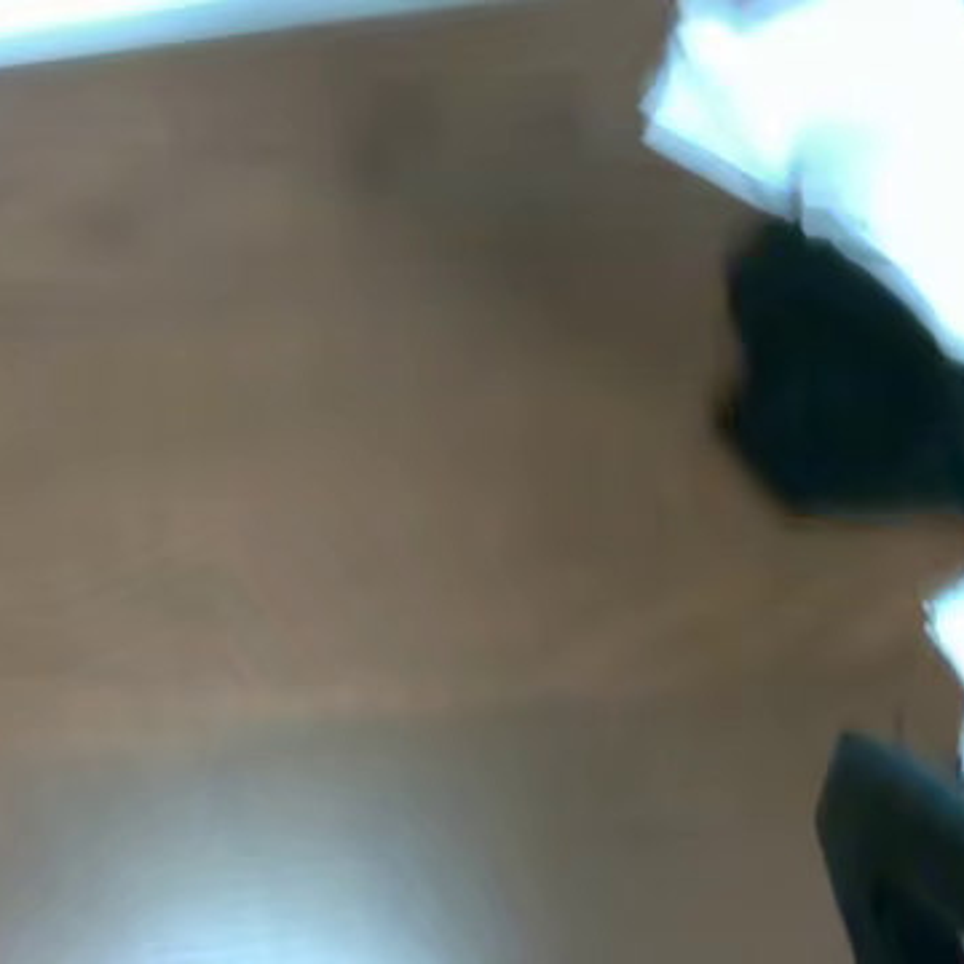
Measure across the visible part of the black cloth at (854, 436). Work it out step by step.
Actual span ~ 8.8 cm
Opposite edges: (796, 506), (935, 340)
Span in pixels = sqrt((935 - 796)**2 + (506 - 340)**2) = 217 px
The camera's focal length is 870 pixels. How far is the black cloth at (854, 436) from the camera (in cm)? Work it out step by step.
Distance from the camera = focal length * actual span / span in pixels = 870 * 8.8 / 217 = 35.3 cm
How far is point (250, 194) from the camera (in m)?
0.423
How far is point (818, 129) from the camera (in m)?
0.385
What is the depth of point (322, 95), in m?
0.432
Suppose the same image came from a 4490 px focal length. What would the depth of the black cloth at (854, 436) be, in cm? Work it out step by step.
Distance from the camera = focal length * actual span / span in pixels = 4490 * 8.8 / 217 = 182.1 cm
